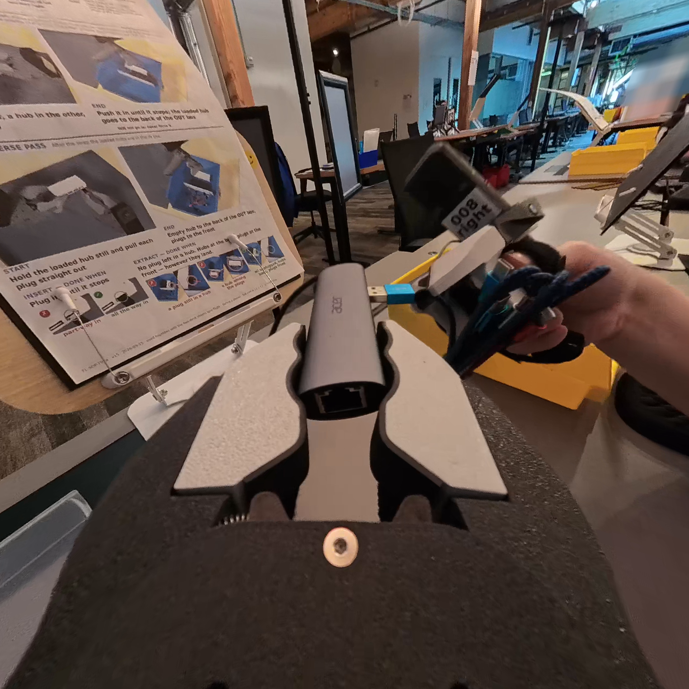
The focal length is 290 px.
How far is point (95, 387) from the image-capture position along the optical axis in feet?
0.909

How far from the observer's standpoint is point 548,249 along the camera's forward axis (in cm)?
16.8

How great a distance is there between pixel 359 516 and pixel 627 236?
1.070 metres

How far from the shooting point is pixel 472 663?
1.50 inches

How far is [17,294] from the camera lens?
0.802 ft

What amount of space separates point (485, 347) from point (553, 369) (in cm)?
26.5

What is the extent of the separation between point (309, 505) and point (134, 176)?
1.257 feet

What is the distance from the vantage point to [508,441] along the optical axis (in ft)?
0.240

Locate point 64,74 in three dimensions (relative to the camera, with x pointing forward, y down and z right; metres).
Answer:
(0.275, -0.256, -0.266)

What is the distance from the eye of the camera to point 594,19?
15.406ft

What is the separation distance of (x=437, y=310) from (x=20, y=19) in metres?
0.464

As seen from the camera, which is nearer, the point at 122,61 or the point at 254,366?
the point at 254,366

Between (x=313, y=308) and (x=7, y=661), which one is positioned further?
(x=7, y=661)

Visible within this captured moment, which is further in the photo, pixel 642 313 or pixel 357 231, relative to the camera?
pixel 357 231

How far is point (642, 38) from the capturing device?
4.641m

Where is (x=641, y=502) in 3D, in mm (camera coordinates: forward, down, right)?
(261, 142, 268)

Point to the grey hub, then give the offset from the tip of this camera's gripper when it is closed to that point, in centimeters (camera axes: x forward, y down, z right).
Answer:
(341, 328), offset (-3.2, 0.2, 0.0)

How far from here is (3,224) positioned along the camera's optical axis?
239mm
